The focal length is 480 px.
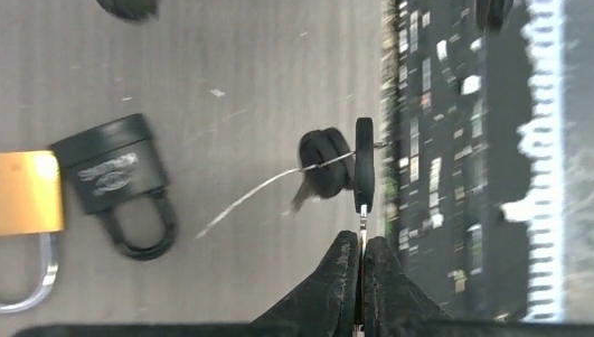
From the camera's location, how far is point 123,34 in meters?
0.34

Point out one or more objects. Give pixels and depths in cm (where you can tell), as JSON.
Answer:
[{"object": "smaller black padlock", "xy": [112, 176], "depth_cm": 30.8}, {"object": "thin wire ring", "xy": [281, 175]}, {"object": "small black-headed key", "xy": [365, 162], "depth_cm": 15.1}, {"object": "grey wood-grain bench", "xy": [226, 28], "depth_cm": 34.0}]

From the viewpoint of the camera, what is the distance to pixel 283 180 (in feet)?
1.11

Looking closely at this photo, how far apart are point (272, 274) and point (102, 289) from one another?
11.0 centimetres

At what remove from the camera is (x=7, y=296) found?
329 mm

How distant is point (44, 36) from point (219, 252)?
177 mm

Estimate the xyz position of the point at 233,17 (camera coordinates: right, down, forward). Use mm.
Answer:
(-42, -102, 340)

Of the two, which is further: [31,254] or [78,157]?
[31,254]

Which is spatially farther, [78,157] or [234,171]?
[234,171]

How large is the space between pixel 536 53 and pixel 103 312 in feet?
1.17

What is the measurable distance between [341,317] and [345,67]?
0.916ft

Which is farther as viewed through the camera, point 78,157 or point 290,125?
point 290,125

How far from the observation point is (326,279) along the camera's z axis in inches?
4.04

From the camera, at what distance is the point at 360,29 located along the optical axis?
34.4cm

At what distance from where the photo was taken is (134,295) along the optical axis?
333 mm

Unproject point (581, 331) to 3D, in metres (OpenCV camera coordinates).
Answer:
(0.020, 0.012, 0.032)

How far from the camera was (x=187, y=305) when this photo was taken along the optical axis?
0.33 m

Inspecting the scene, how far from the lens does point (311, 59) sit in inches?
13.47
